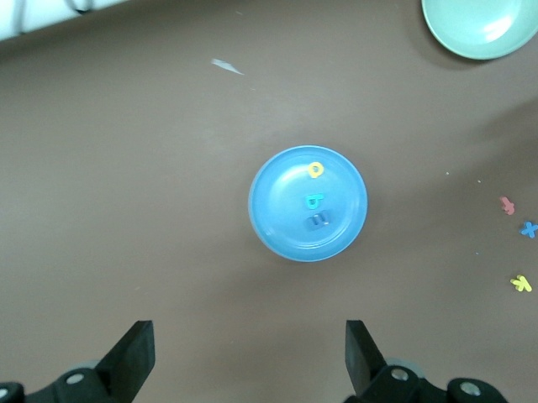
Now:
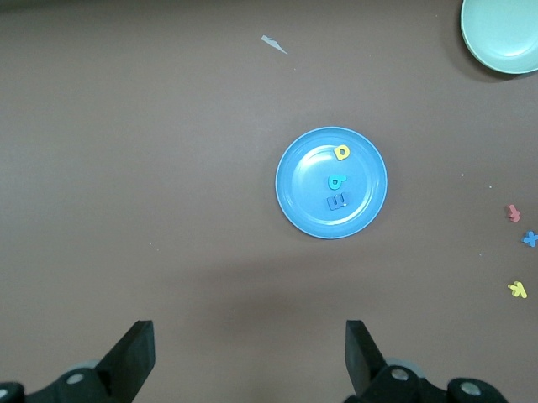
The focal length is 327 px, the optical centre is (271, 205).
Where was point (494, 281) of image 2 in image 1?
[495, 278]
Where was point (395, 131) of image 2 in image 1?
[369, 138]
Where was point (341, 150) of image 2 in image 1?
[314, 168]
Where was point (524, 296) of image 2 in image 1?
[529, 290]
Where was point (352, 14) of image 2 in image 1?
[305, 20]
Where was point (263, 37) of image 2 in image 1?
[214, 61]
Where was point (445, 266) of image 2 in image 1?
[441, 270]
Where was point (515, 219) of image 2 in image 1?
[510, 211]
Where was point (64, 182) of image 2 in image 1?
[41, 240]
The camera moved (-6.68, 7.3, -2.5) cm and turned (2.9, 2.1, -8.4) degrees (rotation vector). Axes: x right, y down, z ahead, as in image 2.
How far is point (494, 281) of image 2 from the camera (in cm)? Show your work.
Same point in image 1: (495, 278)
Lens distortion: small
With the camera's turn undone = (495, 278) rotated by (-2.9, -2.1, 8.4) degrees = (467, 325)
Disparity in y = 325 - 281 = 44 px
Pixels from centre = 325 - 205 = 120 px
Depth = (focal length * move down - pixels from centre * move ahead) / disparity = (327 * 7.3 - 120 * (-2.5)) / 44 = (2387.1 - (-300)) / 44 = 2687.1 / 44 = 61.1 cm
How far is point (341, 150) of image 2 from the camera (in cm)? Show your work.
Same point in image 1: (314, 168)
Lens distortion: small
With the camera's turn undone = (314, 168) rotated by (-2.9, -2.1, 8.4) degrees = (305, 190)
Disparity in y = 190 - 150 = 40 px
Pixels from centre = 190 - 205 = -15 px
Depth = (focal length * move down - pixels from centre * move ahead) / disparity = (327 * 7.3 - (-15) * (-2.5)) / 40 = (2387.1 - 37.5) / 40 = 2349.6 / 40 = 58.7 cm
